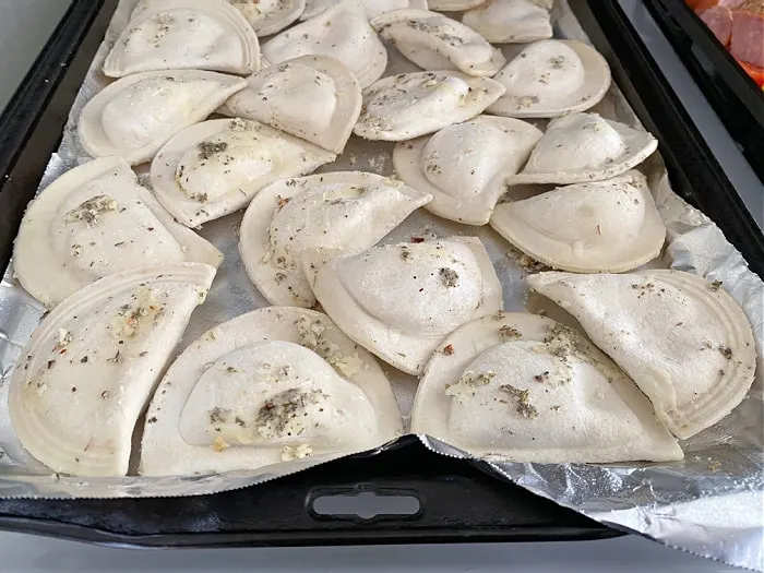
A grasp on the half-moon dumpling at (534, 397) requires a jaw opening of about 2.5 inches.
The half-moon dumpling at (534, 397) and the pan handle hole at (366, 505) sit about 3.4 inches from each other.
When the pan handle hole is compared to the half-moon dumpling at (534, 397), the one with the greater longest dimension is the half-moon dumpling.
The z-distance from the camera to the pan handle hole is 17.1 inches.
